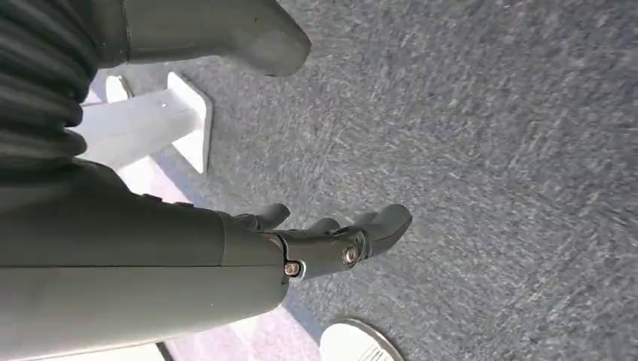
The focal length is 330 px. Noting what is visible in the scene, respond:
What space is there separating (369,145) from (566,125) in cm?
34.7

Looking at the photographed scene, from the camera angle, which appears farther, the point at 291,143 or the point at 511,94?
the point at 291,143

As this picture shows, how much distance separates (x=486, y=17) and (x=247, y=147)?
72.0 cm

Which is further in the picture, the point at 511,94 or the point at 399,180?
the point at 399,180

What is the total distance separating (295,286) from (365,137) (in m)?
0.591

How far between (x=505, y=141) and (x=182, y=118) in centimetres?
94.7

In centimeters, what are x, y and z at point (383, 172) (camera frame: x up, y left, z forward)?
(2.2, -14.0, 70.9)

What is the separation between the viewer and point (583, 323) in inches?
20.92

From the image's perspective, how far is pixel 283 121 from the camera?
86.9 centimetres

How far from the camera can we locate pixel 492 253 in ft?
1.961

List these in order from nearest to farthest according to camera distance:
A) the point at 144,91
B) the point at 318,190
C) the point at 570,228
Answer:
1. the point at 570,228
2. the point at 318,190
3. the point at 144,91

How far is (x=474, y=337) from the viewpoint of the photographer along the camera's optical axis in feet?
2.212

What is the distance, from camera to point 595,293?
50.7 cm

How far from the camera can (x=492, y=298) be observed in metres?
0.622

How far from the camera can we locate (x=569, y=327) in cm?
54.6

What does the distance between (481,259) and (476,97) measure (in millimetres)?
303

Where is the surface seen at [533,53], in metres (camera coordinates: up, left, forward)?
(0.190, -0.314, 0.471)

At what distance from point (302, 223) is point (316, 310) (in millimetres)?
300

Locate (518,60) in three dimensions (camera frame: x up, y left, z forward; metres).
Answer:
(0.184, -0.301, 0.486)

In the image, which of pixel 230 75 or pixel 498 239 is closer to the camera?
pixel 498 239

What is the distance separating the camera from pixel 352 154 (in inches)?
29.48

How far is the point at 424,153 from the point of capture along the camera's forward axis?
630mm

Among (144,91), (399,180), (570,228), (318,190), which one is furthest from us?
(144,91)
